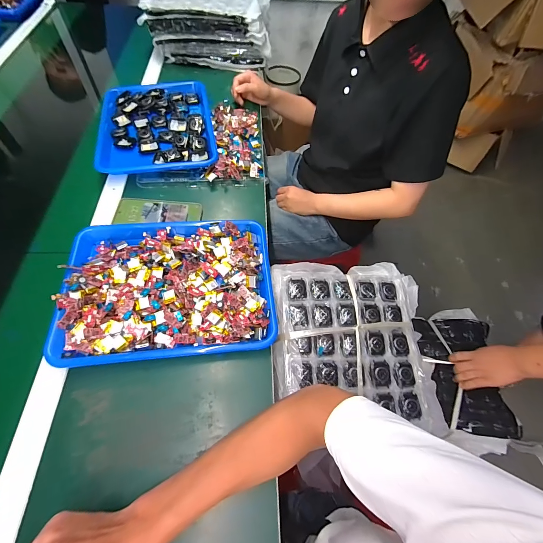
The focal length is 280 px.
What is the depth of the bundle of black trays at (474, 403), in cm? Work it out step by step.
Opposite edges: (413, 319), (520, 439)
Physical span ≈ 40.5 cm
Apparent span = √((520 - 413)² + (439 - 319)²) = 161 px
Distance from the camera = focal length · physical span / apparent span = 280 · 40.5 / 161 = 70.4 cm
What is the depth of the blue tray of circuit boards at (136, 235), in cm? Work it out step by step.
Opposite edges: (45, 342), (277, 319)
Physical span ≈ 38.5 cm
Apparent span = √((277 - 45)² + (342 - 319)²) = 233 px
Distance from the camera = focal length · physical span / apparent span = 280 · 38.5 / 233 = 46.3 cm
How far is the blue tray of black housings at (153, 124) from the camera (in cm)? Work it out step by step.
Opposite edges: (94, 153), (218, 153)
Physical span ≈ 29.8 cm
Apparent span = 218 - 94 = 124 px
Distance from the camera = focal length · physical span / apparent span = 280 · 29.8 / 124 = 67.3 cm
